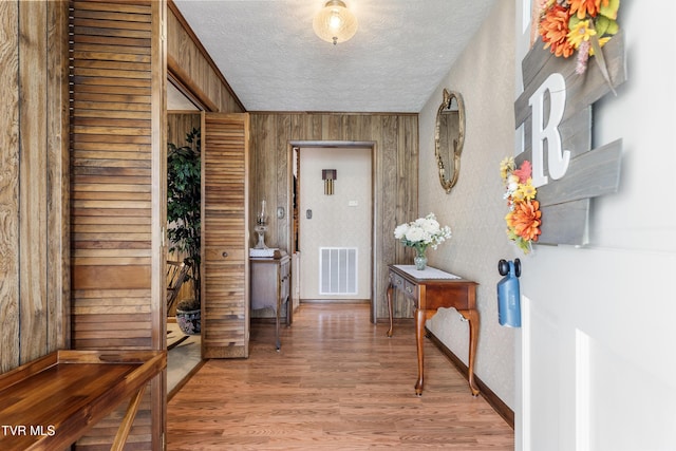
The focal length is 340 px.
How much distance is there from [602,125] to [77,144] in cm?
178

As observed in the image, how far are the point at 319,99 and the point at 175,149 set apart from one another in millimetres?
1533

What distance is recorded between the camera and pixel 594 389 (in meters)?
0.68

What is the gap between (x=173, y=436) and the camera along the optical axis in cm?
181

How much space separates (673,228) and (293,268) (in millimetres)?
3948

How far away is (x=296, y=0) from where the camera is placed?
205cm

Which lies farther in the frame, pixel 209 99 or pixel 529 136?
pixel 209 99

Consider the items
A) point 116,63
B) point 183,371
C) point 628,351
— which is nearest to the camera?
point 628,351

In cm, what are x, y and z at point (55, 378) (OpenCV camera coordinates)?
(-92, 50, 112)

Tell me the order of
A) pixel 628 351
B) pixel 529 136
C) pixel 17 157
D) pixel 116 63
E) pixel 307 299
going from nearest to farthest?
pixel 628 351, pixel 529 136, pixel 17 157, pixel 116 63, pixel 307 299

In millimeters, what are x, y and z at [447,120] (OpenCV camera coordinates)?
(955, -914, 3006)

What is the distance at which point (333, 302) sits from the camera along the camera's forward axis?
495 centimetres

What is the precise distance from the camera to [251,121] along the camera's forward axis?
13.2 feet

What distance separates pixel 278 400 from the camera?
2176mm

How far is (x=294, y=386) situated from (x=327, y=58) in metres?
2.48

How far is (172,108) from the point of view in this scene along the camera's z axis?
3.81 metres

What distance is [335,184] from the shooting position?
4988 mm

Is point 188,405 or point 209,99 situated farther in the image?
point 209,99

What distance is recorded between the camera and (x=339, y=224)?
4.99m

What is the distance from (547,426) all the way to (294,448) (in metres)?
1.28

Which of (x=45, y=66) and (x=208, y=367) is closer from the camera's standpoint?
(x=45, y=66)

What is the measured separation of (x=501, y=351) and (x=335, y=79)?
2.54m

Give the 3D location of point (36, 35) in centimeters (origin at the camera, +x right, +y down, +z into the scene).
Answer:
(-109, -69, 124)
